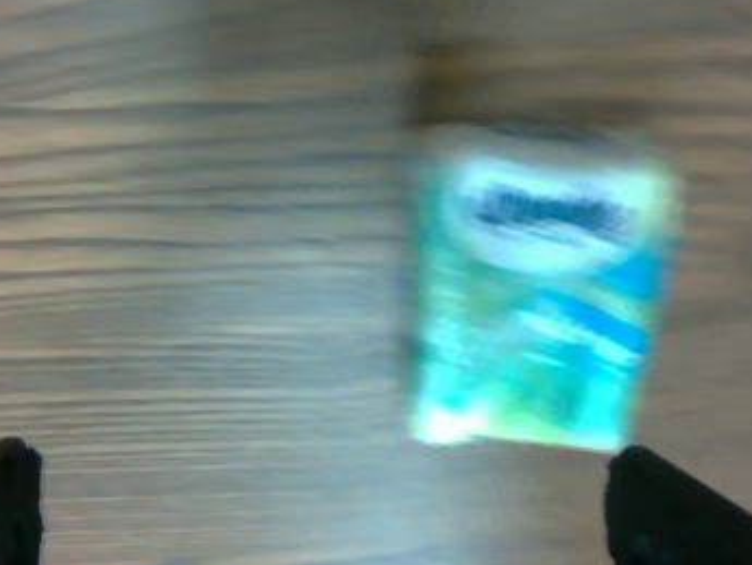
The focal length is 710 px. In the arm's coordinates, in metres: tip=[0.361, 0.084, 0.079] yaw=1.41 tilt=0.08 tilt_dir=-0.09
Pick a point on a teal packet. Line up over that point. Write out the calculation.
Teal packet: at (546, 201)
Going straight down, the gripper lands at: (342, 194)
Gap right in the image ≈ 0.039 m
Gap up in the image ≈ 0.013 m
Image right, in the arm's axes = (cos(yaw), sin(yaw)) = (cos(1.41), sin(1.41)) = (0.160, 0.987)
Image up, in the arm's axes = (-sin(yaw), cos(yaw)) = (-0.987, 0.160)
Move = gap right · image right + gap up · image up = 0.039 · (0.160, 0.987) + 0.013 · (-0.987, 0.160) = (-0.007, 0.041) m
Goal = tip + move = (0.361, 0.084) + (-0.007, 0.041) = (0.354, 0.125) m
Length of the move = √((-0.007)² + 0.041²) = 0.042 m
Already lined up (within 0.02 m)? 0.042 ≥ 0.02, so no
